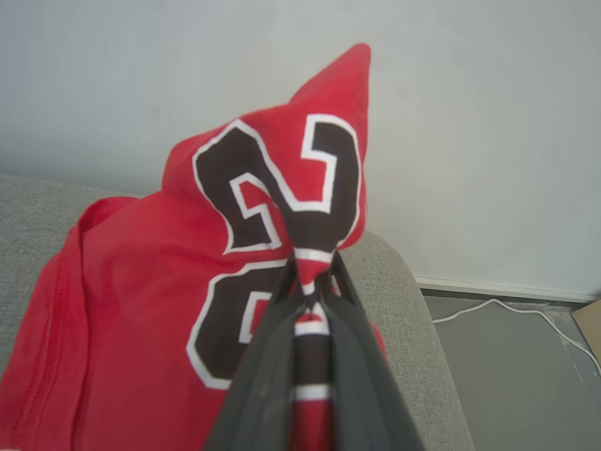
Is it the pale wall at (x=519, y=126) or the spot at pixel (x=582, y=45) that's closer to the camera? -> the spot at pixel (x=582, y=45)
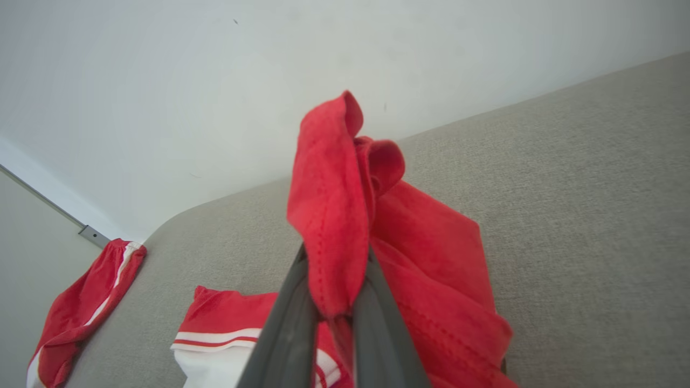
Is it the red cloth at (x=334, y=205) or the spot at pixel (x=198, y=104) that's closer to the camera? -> the red cloth at (x=334, y=205)
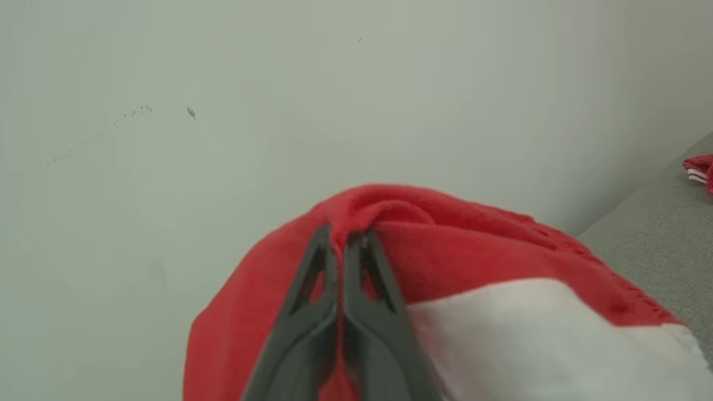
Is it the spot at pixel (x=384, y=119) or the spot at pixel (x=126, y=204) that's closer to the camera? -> the spot at pixel (x=126, y=204)
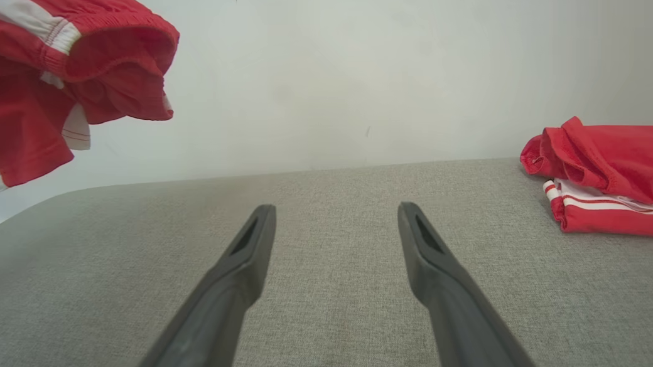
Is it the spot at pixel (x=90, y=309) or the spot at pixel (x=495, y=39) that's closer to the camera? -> the spot at pixel (x=90, y=309)
